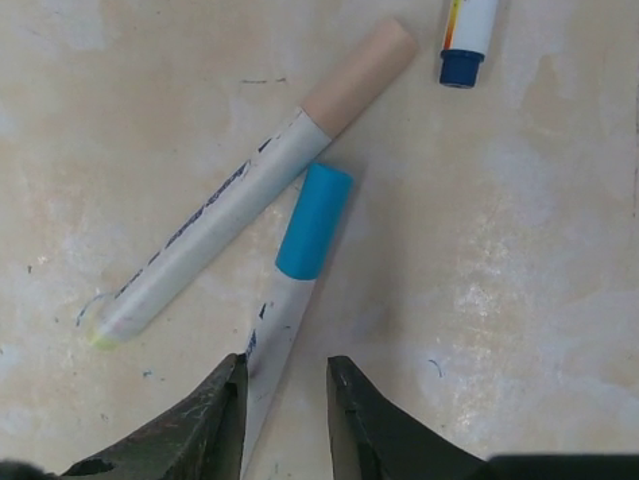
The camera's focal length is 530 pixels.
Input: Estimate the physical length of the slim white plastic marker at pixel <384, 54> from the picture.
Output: 5.1 inches
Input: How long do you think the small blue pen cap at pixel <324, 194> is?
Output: 1.2 inches
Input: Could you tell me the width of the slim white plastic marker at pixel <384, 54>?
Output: 0.5 inches
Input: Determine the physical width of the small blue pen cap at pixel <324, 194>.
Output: 0.5 inches
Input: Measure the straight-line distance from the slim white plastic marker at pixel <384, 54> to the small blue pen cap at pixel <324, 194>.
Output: 1.5 inches
